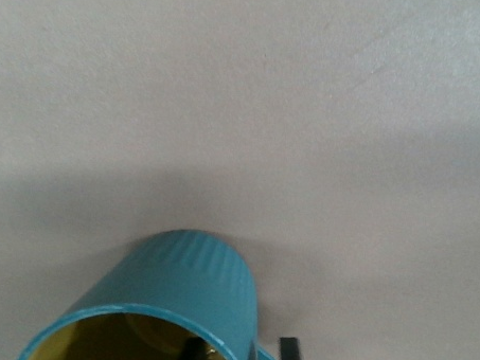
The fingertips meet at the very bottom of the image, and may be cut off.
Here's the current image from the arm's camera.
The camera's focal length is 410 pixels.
- Give me the fingertip distance to the teal cup at (187,288). Give it in centimetres. Return JSON.
- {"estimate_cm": 4.0}
